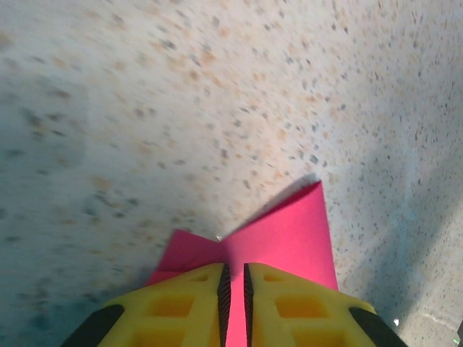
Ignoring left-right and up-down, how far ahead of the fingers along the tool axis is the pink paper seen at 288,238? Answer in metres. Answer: 0.021 m.
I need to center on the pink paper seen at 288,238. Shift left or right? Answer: Right.
